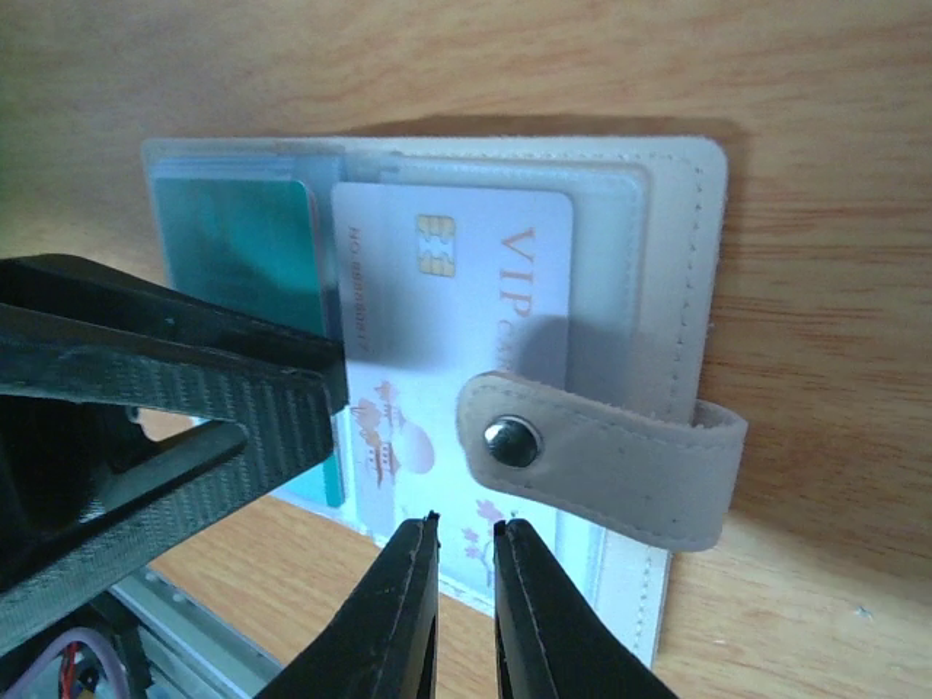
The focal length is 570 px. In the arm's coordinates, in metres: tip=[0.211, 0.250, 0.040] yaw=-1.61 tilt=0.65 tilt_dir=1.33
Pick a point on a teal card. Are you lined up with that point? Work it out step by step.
Teal card: pixel (238, 236)
Where the gripper would land, going straight down: (531, 491)
Gap right in the image: about -0.081 m
Gap up in the image: about 0.043 m
Image right, in the arm's axes = (cos(yaw), sin(yaw)) = (cos(-1.61), sin(-1.61)) = (-0.039, -0.999)
Image up, in the arm's axes = (-sin(yaw), cos(yaw)) = (0.999, -0.039)
Move = gap right * image right + gap up * image up = -0.081 * (-0.039, -0.999) + 0.043 * (0.999, -0.039) = (0.046, 0.079) m
Target = tip + move = (0.211, 0.250) + (0.046, 0.079) = (0.257, 0.329) m
Distance to move = sqrt(0.046^2 + 0.079^2) = 0.091 m
Lined up (within 0.02 m)? 0.091 >= 0.02, so no
